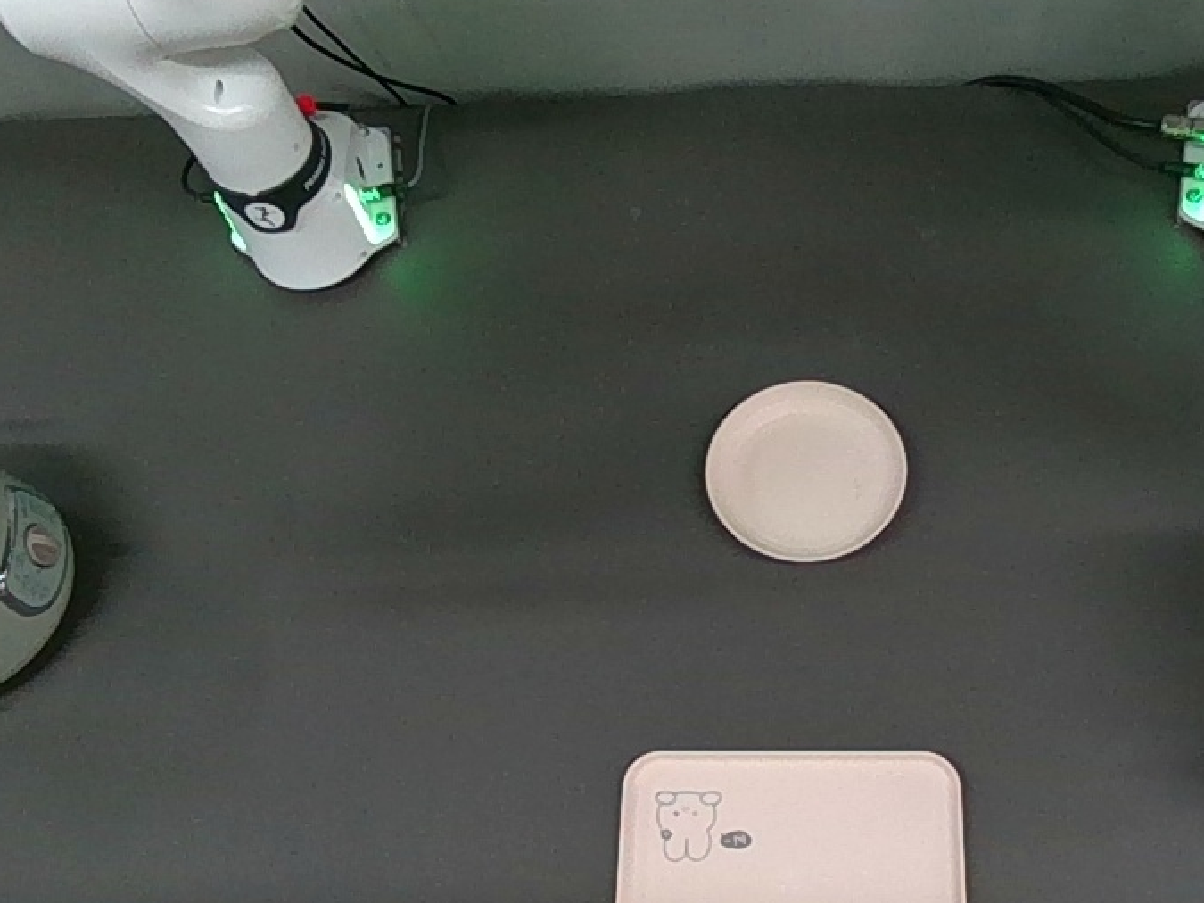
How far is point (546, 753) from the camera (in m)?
1.076
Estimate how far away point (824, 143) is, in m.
1.297
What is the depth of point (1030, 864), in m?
1.023
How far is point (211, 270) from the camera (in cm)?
128.2
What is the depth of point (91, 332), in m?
1.262
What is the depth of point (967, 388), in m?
1.192
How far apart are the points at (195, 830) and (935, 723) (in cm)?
68.5
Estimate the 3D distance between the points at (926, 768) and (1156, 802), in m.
0.205
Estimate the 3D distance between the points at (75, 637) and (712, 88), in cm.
89.5
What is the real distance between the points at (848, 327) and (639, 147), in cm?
33.3
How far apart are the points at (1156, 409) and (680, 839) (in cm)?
63.5
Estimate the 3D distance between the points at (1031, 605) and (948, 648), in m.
0.091
